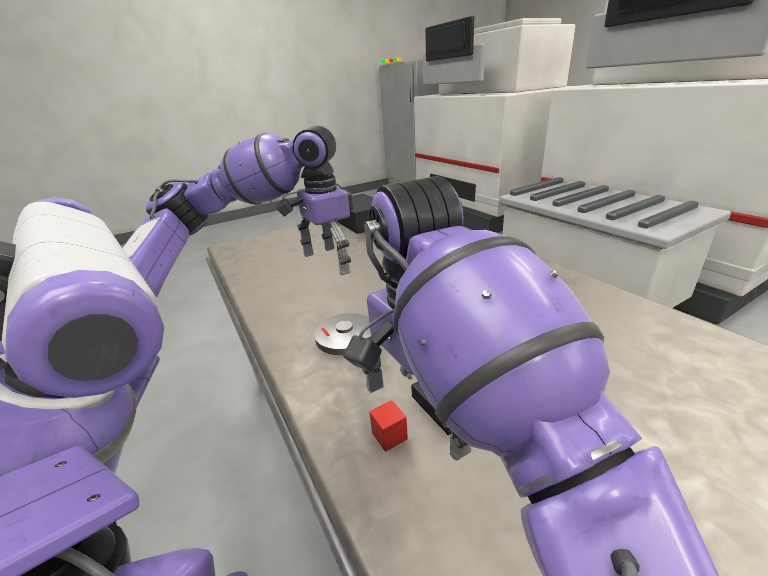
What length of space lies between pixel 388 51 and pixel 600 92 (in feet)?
11.232

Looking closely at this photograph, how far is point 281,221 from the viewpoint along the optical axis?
4572 millimetres

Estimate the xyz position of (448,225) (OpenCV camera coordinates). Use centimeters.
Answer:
(5.5, -5.3, 31.7)

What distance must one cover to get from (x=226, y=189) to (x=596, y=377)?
0.743 meters

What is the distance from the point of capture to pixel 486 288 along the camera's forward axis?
0.223 metres

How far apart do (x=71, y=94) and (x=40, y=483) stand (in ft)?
15.641

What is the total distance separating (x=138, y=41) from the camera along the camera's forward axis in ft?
12.096

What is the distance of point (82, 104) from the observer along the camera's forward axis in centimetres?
365.6

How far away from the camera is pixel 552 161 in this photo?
2.889 meters

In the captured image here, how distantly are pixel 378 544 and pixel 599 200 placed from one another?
2130 mm

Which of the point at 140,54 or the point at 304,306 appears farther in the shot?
the point at 140,54

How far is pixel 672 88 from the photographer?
2.109 meters

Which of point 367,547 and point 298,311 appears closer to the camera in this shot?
point 367,547

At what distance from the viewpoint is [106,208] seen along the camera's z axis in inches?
160.24

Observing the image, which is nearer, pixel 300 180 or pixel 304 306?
pixel 304 306

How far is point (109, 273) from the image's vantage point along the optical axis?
0.801 ft

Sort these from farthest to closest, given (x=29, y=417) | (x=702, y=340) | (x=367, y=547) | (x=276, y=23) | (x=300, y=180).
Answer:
(x=300, y=180) > (x=276, y=23) > (x=702, y=340) > (x=367, y=547) > (x=29, y=417)

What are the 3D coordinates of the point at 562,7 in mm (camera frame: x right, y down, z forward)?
(2347, -3688, 4911)

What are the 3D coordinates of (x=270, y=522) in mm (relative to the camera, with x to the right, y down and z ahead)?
(-422, 873, 1390)

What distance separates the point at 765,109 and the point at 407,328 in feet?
8.461

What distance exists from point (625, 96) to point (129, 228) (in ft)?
15.841

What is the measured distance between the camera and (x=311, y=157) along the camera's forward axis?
0.692 m

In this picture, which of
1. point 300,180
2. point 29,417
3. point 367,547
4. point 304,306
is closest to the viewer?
point 29,417
